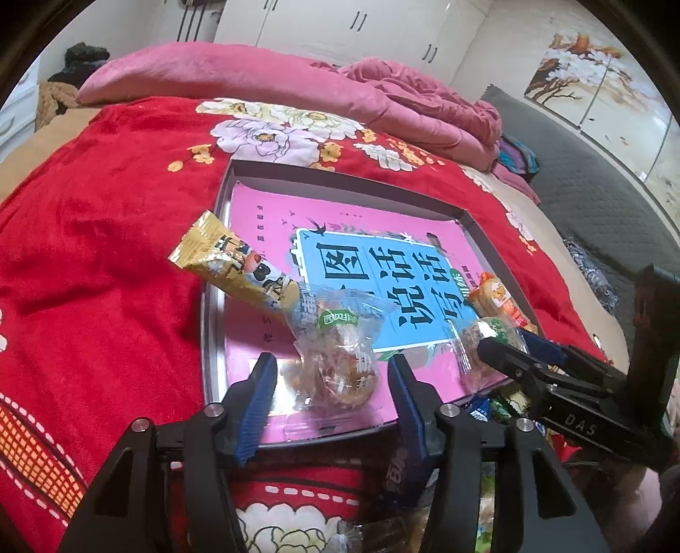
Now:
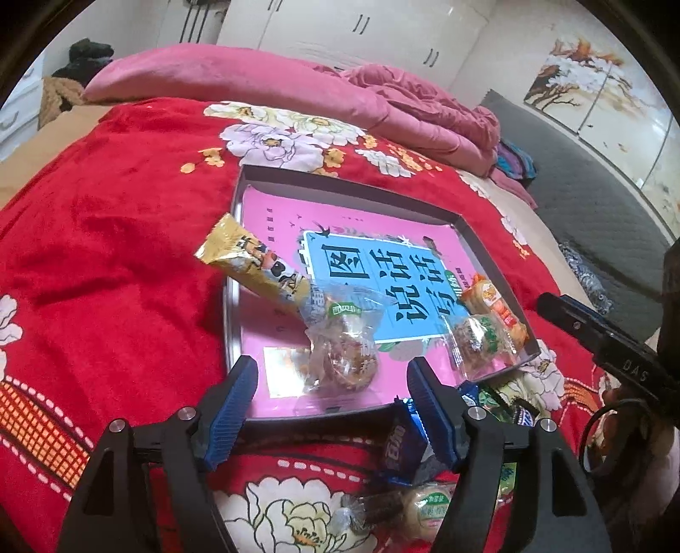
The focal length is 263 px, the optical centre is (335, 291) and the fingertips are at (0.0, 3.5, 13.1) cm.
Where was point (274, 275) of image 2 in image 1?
[257, 279]
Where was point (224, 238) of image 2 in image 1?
[202, 238]
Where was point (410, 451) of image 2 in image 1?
[412, 472]
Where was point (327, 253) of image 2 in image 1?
[323, 253]
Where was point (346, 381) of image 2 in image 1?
[340, 401]
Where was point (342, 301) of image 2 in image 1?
[336, 308]
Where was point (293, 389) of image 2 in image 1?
[283, 405]
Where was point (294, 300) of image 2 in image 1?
[281, 307]
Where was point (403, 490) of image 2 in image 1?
[405, 515]
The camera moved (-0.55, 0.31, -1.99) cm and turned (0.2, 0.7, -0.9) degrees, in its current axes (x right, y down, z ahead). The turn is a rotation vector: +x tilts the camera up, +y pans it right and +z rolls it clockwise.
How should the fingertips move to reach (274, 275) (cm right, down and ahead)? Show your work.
Same point in image 1: (257, 279)
Lens distortion: small
Without the rotation = (257, 279) rotated by (-0.2, -0.7, 0.9) degrees = (254, 279)
Disparity in x = 254 − 274 = -20 px
Pixels from centre = 254 − 335 = -81 px
Depth = (focal length × move right − pixels from centre × move ahead) / disparity = (263 × (-0.55) − (-81) × (-1.99)) / (-20) = (-144.65 − 161.19) / (-20) = -305.84 / (-20) = 15.3 cm
Right of the camera = (x − centre x) × depth / focal length = (274 − 335) × 15.3 / 263 = -3.5 cm
Down from the camera = (y − centre y) × depth / focal length = (275 − 291) × 15.3 / 263 = -0.9 cm
Offset = (right, down, depth) − fingertips = (-3.5, -0.9, 15.3) − (0.0, 3.5, 13.1) = (-3.5, -4.4, 2.2) cm
Between the fingers? no
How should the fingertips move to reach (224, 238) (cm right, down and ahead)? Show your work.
Same point in image 1: (202, 238)
Lens distortion: too large to triangulate
Estimated depth ≈ 13.8 cm
Right of the camera ≈ -6.3 cm
Down from the camera ≈ -3.1 cm
Offset = (right, down, depth) − fingertips = (-6.3, -3.1, 13.8) − (0.0, 3.5, 13.1) = (-6.3, -6.6, 0.7) cm
Between the fingers? no
